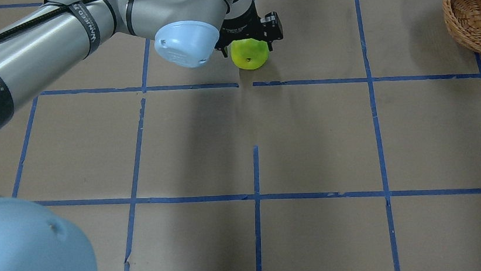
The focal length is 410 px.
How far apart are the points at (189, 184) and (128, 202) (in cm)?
12.4
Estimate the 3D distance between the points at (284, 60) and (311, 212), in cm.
32.4
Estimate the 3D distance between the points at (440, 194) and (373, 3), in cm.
44.3
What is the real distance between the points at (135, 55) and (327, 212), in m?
0.535
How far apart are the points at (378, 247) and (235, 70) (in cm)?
45.0
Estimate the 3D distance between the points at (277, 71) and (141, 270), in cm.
47.4
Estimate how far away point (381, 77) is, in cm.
87.2
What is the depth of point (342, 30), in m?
0.930
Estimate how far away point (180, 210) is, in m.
0.783
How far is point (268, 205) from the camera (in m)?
0.777
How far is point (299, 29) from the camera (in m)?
0.936
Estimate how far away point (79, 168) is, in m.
0.830
